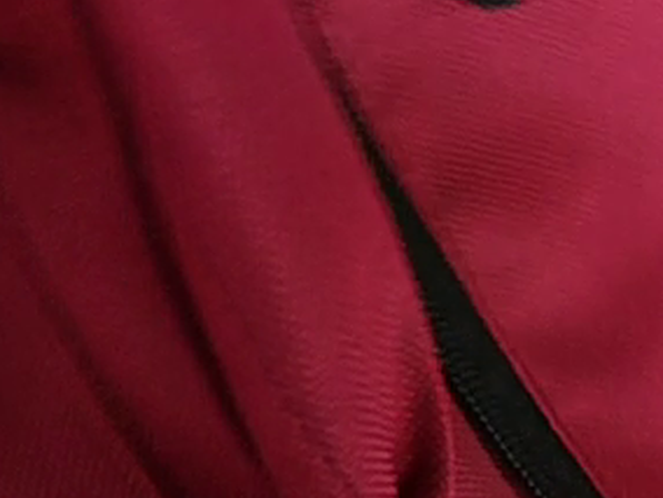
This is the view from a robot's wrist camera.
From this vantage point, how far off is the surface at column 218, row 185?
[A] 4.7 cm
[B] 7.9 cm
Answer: B
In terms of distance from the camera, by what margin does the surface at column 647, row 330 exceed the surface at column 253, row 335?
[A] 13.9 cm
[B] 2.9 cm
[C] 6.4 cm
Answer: B
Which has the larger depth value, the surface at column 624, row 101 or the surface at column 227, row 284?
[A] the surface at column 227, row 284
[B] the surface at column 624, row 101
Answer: B
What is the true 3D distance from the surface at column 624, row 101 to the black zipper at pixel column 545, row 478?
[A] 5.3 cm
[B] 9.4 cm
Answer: A
